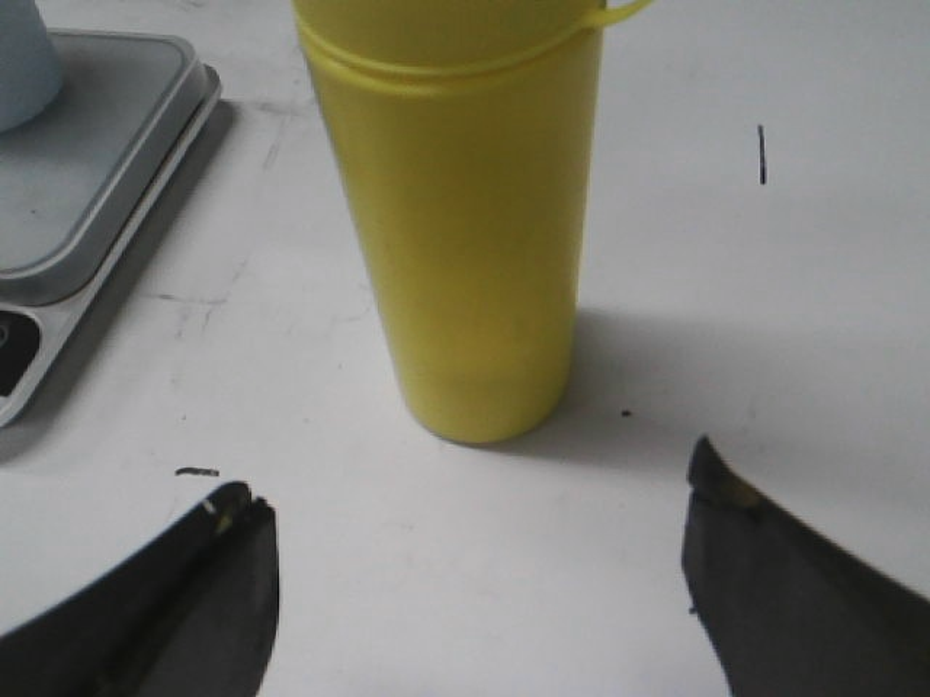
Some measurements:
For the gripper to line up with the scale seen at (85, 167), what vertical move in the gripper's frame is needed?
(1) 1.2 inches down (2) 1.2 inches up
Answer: 2
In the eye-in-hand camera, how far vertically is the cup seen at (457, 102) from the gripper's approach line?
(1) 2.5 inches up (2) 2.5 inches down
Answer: 1
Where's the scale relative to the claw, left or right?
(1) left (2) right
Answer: 1
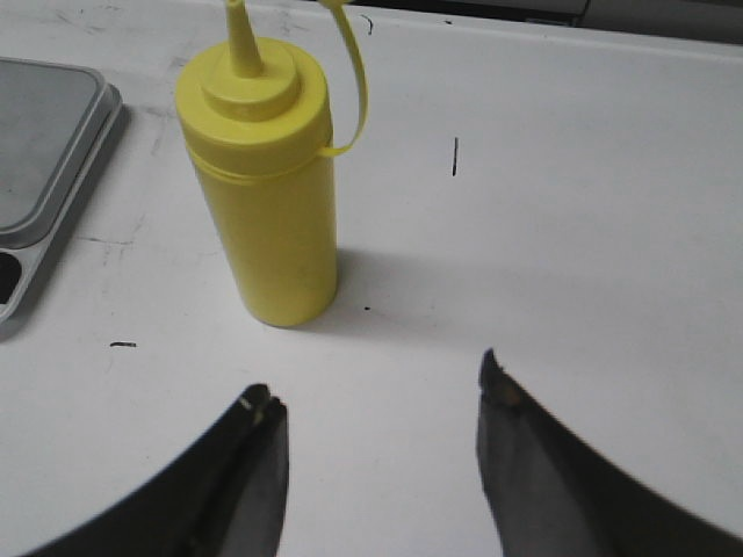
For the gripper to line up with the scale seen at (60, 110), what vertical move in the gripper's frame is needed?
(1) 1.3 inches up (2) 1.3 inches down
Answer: 1
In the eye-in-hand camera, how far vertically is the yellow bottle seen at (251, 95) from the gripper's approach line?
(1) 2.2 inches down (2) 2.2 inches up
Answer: 2
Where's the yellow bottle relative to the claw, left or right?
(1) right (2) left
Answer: 2
